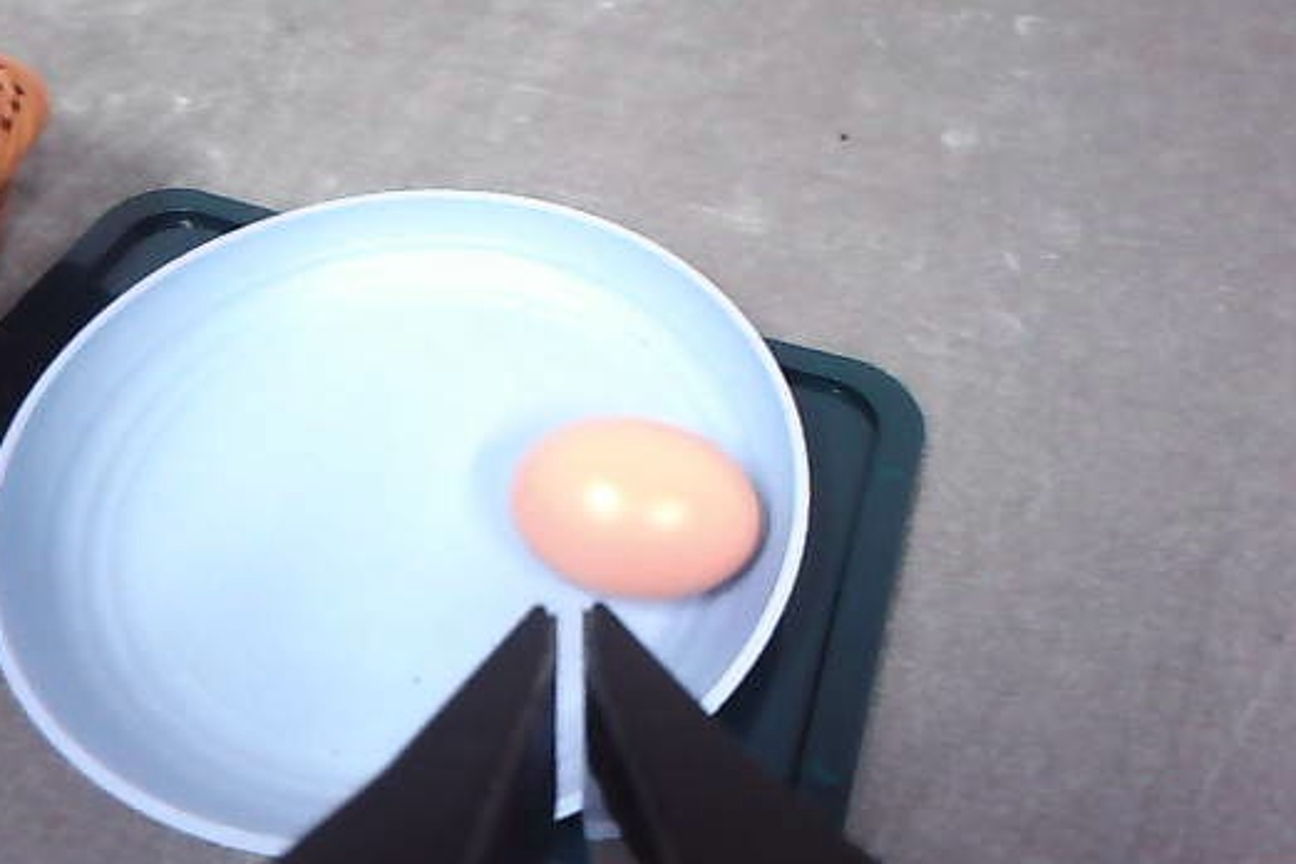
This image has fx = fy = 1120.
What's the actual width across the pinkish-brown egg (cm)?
4.1 centimetres
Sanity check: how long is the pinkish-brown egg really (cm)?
6.1 centimetres
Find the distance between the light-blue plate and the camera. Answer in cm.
28.6 centimetres
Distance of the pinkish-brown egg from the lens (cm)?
26.5 centimetres
